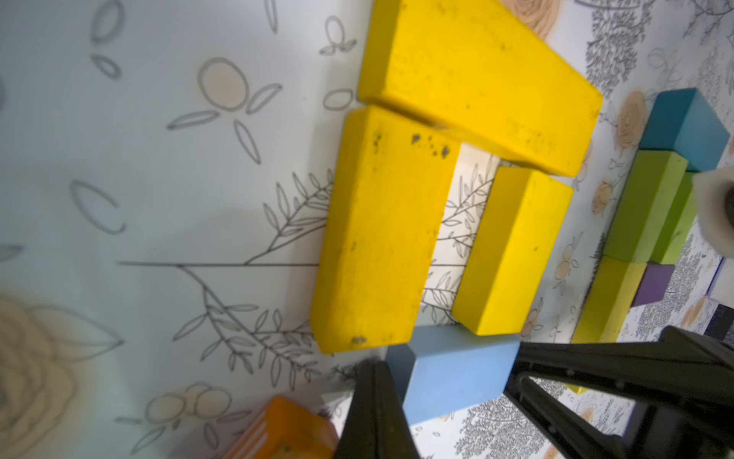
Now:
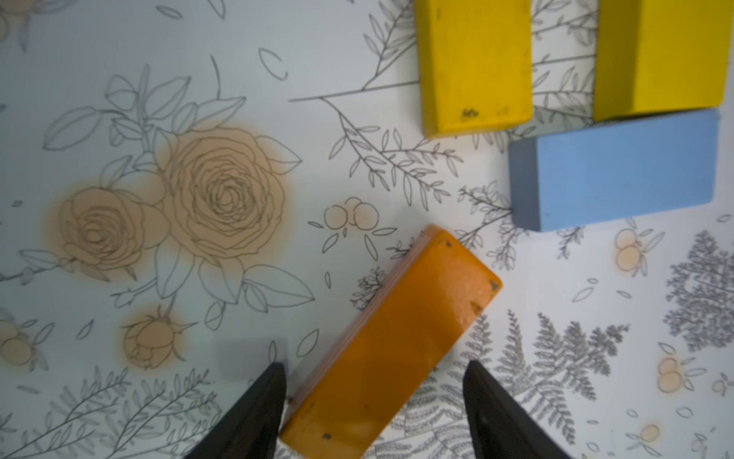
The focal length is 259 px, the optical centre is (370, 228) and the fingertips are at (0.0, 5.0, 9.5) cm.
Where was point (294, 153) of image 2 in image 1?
[112, 332]
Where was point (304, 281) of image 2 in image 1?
out of view
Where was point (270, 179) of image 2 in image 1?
[50, 368]
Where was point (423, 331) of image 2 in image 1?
out of view
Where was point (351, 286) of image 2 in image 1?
out of view
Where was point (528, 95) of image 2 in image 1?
[413, 323]
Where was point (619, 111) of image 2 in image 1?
[470, 327]
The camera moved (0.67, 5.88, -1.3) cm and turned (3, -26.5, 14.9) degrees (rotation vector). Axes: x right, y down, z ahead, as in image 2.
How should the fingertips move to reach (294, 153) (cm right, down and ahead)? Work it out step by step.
Match in image 1: (112, 332)
Lens distortion: small
Without the rotation = (112, 332) rotated by (-3, 26.5, -14.9) degrees = (306, 357)
Parallax in y = 357 - 153 = 204 px
Pixels from centre = 357 - 228 = 129 px
Depth = (focal length × move down - pixels from centre × move ahead) / parallax = (259 × 5.88 - 129 × (-1.3)) / 204 = (1522.92 - (-167.7)) / 204 = 1690.62 / 204 = 8.3 cm
Right of the camera ≈ -2.4 cm
Down from the camera ≈ -2.2 cm
Offset = (right, down, depth) - fingertips = (-2.4, -2.2, 8.3) - (0.0, 5.0, 9.5) = (-2.4, -7.2, -1.2) cm
Between the fingers? no
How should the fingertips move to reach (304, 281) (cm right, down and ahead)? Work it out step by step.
Match in image 1: out of view, so can't triangulate
Depth by eye ≈ 9.4 cm
Right of the camera = (x - centre x) × depth / focal length = (304 - 370) × 9.4 / 259 = -2.4 cm
Down from the camera = (y - centre y) × depth / focal length = (281 - 228) × 9.4 / 259 = 1.9 cm
Offset = (right, down, depth) - fingertips = (-2.4, 1.9, 9.4) - (0.0, 5.0, 9.5) = (-2.4, -3.1, -0.1) cm
Between the fingers? no
